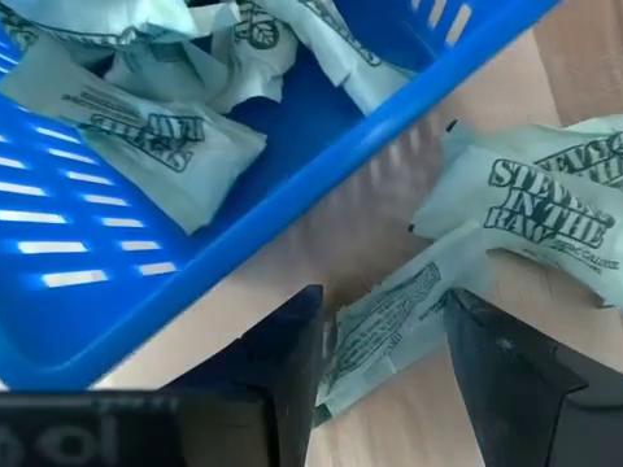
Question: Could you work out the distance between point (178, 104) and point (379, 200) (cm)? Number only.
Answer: 5.7

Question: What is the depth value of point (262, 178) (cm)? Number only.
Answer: 11.7

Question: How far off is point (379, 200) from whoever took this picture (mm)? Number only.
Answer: 113

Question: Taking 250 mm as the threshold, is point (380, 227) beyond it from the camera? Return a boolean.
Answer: false

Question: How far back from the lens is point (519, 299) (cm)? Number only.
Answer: 10.5

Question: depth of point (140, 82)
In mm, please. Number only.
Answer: 108

